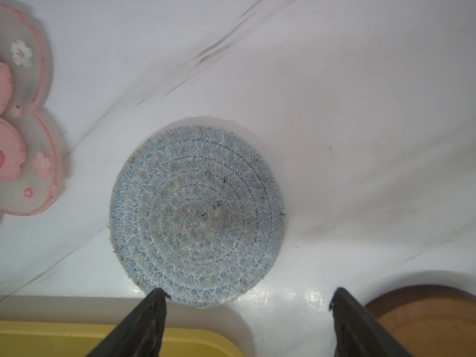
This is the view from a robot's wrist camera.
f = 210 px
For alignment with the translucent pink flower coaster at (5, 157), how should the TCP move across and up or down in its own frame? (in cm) Move the gripper 15.1 centimetres left and 3.9 centimetres up.
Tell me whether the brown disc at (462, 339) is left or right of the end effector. Right for the brown disc at (462, 339).
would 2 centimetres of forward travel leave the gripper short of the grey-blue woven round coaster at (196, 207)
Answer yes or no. Yes.
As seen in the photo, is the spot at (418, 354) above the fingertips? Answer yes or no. No.
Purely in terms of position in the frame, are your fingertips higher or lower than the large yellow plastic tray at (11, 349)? In the frame, the fingertips appear higher than the large yellow plastic tray at (11, 349).
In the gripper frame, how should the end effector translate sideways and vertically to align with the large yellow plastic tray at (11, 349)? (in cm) Aligning the claw with the large yellow plastic tray at (11, 349) in the gripper's own frame takes 16.6 centimetres left and 8.2 centimetres down.
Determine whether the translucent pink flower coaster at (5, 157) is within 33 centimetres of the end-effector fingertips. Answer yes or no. Yes.
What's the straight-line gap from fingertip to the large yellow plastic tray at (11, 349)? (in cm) About 18.7 centimetres straight-line.
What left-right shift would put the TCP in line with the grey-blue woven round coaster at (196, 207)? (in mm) It's 29 millimetres left.
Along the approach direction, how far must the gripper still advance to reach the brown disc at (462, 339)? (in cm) Around 0.6 centimetres forward.
